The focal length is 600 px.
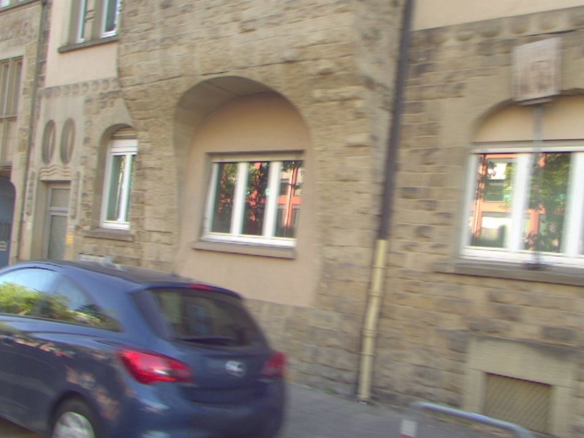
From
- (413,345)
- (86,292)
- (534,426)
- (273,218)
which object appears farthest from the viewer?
(273,218)

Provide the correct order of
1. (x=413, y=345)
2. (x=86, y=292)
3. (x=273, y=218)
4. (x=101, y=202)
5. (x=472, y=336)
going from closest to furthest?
(x=86, y=292)
(x=472, y=336)
(x=413, y=345)
(x=273, y=218)
(x=101, y=202)

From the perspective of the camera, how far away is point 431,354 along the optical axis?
7.09 meters

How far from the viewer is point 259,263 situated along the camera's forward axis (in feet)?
29.0

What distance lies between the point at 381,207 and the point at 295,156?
1.70 meters

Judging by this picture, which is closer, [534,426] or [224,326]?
[224,326]

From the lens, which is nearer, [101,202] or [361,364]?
[361,364]

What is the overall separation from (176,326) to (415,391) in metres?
4.07

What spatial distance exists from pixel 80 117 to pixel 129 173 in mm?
1766

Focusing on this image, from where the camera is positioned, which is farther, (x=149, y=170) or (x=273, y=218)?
(x=149, y=170)

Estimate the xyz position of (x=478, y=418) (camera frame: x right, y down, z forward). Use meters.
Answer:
(2.15, 2.20, 6.64)

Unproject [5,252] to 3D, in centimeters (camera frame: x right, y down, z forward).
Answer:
(-737, 88, 1614)

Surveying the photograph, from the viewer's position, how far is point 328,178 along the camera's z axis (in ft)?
26.4

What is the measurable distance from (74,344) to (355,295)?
14.1 ft

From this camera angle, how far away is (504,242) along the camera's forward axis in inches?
289

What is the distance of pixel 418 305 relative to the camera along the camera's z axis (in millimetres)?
7335

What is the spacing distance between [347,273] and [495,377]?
2257 millimetres

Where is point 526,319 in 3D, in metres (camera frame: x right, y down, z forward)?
(2.63, 1.07, 6.51)

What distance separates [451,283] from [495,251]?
645 millimetres

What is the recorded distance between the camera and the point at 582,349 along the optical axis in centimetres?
612

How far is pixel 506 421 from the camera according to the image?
6.50 metres

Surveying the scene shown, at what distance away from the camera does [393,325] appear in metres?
7.49

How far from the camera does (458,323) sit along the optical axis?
22.9 feet
